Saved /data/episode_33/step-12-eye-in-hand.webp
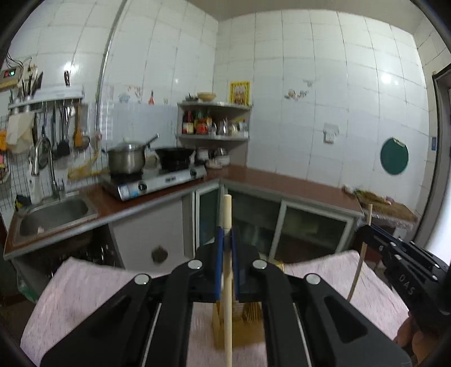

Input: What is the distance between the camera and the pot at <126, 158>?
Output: 0.866 m
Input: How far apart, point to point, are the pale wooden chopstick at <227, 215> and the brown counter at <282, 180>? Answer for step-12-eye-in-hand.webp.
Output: 1.390 m
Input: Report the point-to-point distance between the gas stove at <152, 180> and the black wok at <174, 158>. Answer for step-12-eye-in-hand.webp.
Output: 0.328 m
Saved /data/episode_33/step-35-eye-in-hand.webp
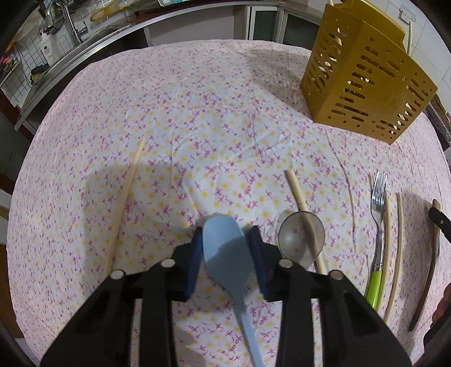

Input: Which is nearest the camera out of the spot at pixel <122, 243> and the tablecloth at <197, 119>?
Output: the spot at pixel <122, 243>
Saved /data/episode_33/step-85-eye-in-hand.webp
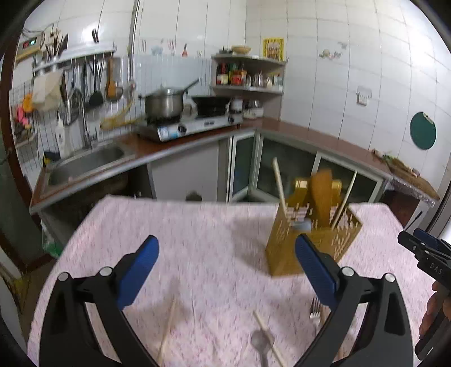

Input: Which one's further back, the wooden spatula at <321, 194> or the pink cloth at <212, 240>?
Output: the pink cloth
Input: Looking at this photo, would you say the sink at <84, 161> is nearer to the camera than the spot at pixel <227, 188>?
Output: yes
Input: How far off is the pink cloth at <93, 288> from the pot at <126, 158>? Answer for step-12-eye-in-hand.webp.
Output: 0.741 m
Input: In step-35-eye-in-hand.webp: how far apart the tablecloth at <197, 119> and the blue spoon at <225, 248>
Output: 0.121 m
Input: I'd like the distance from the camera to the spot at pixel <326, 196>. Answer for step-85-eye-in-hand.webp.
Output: 0.270 m
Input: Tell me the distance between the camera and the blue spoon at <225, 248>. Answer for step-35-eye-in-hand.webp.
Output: 0.113 m
